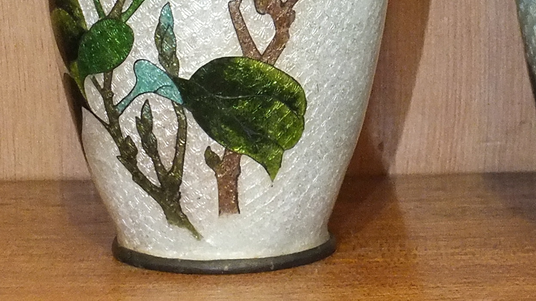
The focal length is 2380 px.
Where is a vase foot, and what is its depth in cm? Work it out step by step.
Pixel: (224, 263)
Opposite edges: (115, 257), (335, 249)
Span in the image = √((335 − 115)² + (257 − 249)²) = 220 px
Actual span ≈ 5.0 cm
Distance from the camera = focal length × actual span ÷ span in the image = 2380 × 5.0 ÷ 220 = 54.1 cm
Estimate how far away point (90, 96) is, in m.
0.55
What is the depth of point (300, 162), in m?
0.55
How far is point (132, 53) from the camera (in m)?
0.54
